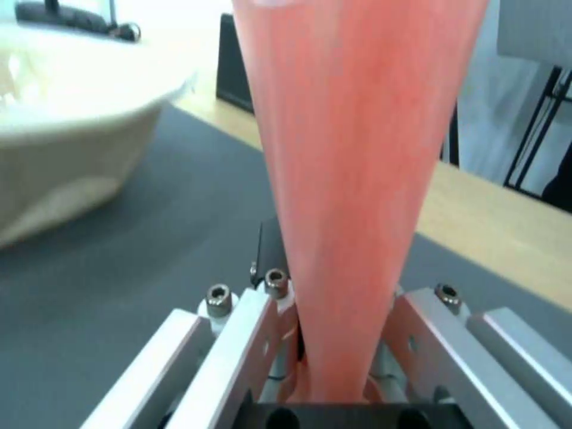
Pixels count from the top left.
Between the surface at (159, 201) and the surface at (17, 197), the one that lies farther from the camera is the surface at (159, 201).
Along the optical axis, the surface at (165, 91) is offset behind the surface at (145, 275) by 1.3 in.
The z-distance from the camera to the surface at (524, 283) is 9.1 in.
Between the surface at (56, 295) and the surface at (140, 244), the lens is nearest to the surface at (56, 295).
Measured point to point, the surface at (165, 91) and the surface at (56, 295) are 4.3 in apart.
